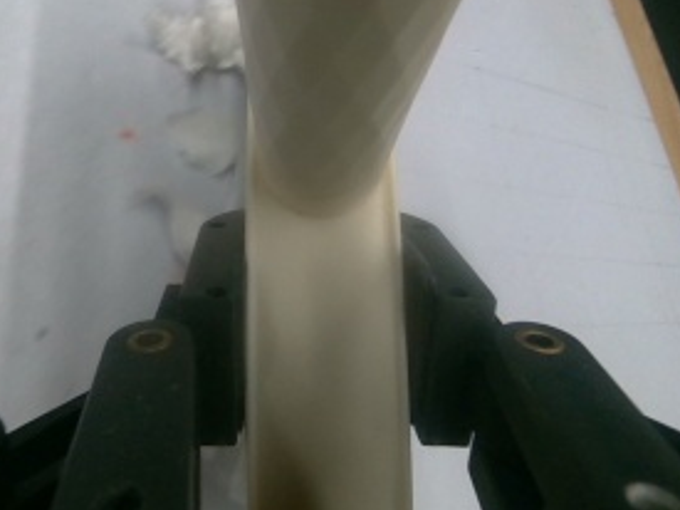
Looking through the camera, the spot at pixel (335,328) is about 8.7 centimetres away.
The photo places the spot at pixel (364,154) at a depth of 8.5 centimetres.
distance from the spot at pixel (335,328) to the spot at pixel (537,352) is roughly 3.0 centimetres
The distance between the lens and the spot at pixel (95,196) is 13.4 centimetres.
